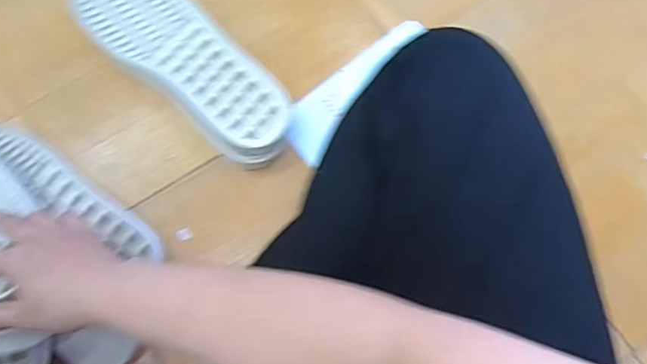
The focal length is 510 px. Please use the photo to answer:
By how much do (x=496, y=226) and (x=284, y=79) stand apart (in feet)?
0.945

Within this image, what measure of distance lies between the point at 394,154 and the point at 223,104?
203 mm

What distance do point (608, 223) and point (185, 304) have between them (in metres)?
0.480

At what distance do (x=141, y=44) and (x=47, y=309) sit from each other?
292mm

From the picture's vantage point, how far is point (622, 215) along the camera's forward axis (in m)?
0.583

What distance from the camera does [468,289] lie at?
0.372 metres

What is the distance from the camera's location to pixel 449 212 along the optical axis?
14.99 inches

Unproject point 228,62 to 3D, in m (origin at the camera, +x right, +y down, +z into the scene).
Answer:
(-0.100, -0.126, 0.518)

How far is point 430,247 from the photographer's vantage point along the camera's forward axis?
0.381m

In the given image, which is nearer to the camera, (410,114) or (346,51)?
(410,114)

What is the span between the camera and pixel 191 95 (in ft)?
1.660

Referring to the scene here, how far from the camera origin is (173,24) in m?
0.528

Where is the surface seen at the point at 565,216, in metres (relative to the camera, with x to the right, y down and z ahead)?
(0.186, 0.026, 0.408)

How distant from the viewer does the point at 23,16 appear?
0.532 meters

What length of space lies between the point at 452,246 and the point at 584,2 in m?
0.417

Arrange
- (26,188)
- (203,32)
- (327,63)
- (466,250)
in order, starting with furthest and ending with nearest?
(327,63), (203,32), (26,188), (466,250)

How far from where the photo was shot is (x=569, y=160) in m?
0.601

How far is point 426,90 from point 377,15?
0.240 m

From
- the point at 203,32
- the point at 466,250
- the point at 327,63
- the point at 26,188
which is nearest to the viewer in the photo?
the point at 466,250

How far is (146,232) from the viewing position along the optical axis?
1.616 ft

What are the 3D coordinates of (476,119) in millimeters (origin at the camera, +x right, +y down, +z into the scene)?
(117, -49, 397)

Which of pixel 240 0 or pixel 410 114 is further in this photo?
pixel 240 0

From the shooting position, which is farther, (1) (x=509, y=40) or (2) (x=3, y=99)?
(1) (x=509, y=40)
